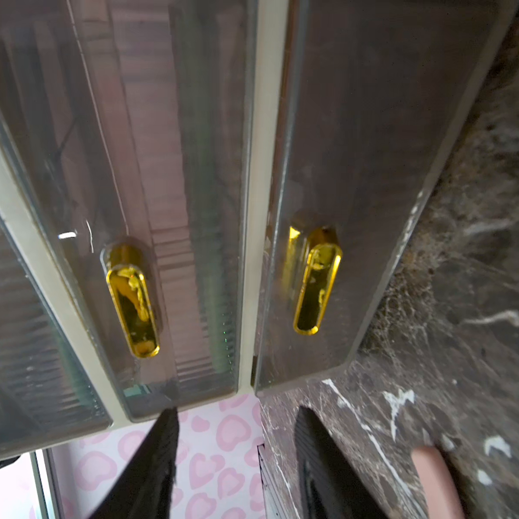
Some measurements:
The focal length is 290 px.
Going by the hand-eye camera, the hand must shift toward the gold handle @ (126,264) up.
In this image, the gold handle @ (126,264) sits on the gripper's left.
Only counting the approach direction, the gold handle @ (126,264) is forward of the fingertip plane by 0.9 in.
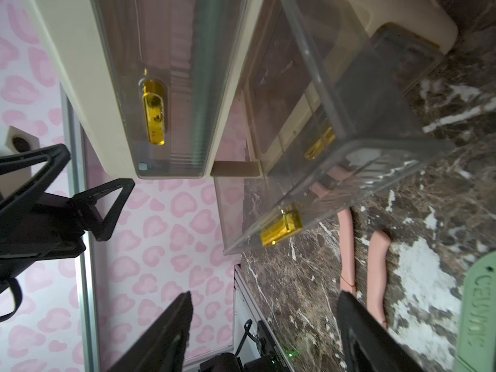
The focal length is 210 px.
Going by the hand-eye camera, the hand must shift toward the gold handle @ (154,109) up.
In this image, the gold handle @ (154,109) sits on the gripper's left.
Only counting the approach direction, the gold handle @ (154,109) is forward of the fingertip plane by 3.2 in.
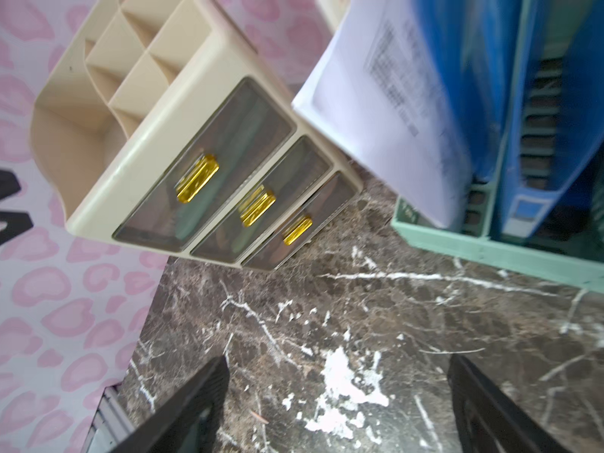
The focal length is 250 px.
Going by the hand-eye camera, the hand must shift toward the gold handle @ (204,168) up.
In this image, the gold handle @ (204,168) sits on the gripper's left.
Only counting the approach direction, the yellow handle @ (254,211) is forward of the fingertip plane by 7.7 in.
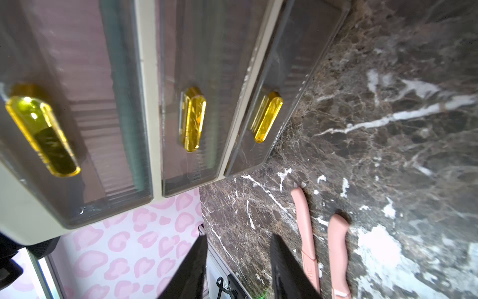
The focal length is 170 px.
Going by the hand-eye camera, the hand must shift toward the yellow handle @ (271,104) up.
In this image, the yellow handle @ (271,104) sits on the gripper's right.
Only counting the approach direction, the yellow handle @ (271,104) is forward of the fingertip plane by 3.5 in.
